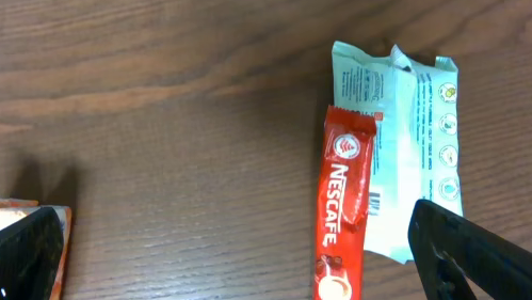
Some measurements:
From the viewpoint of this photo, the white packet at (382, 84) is 21.8 centimetres away.
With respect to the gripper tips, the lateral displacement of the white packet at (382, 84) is 9.6 centimetres to the right.
